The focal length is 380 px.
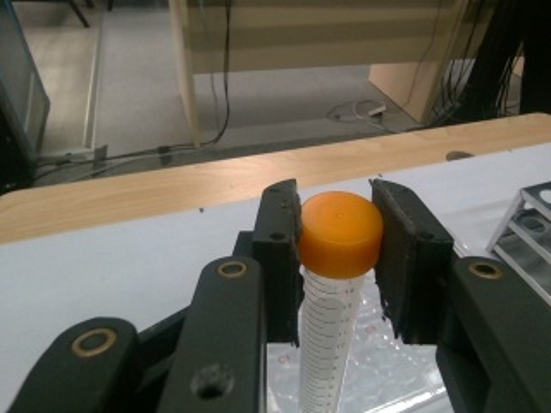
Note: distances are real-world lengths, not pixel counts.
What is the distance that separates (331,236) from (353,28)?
1.60 metres

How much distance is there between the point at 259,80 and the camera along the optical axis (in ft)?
7.32

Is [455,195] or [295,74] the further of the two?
[295,74]

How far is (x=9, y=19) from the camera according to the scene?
1.41 metres

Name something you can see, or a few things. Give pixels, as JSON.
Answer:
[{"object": "clear tube", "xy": [328, 317]}]

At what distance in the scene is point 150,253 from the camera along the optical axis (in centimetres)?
31.9

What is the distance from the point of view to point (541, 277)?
289 millimetres

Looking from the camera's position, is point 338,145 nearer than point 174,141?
Yes

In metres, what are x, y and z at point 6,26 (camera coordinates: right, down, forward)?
(-0.937, -0.628, 1.349)

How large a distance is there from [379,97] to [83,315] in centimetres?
210.0

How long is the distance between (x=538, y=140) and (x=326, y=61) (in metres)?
1.16

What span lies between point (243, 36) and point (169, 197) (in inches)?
46.07

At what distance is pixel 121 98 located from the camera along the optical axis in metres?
2.03

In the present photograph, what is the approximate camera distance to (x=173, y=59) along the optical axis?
2.46 meters

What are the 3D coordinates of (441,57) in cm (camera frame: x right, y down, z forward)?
(74.2, -66.5, 162.3)

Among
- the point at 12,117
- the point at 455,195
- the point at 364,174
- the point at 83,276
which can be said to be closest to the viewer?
the point at 83,276

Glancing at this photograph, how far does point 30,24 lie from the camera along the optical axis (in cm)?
288.6

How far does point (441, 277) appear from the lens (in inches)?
3.07
